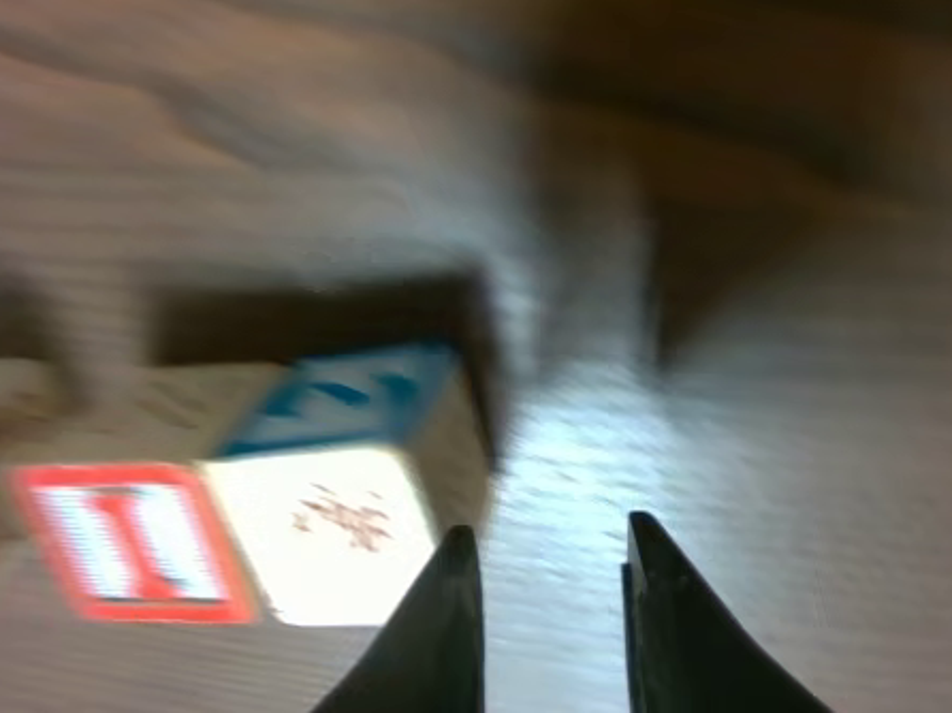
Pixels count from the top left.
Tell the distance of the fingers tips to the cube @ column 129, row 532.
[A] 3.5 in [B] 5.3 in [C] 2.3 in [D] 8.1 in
C
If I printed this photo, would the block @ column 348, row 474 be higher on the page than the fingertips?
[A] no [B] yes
B
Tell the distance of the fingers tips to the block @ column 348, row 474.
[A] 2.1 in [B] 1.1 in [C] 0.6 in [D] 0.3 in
B
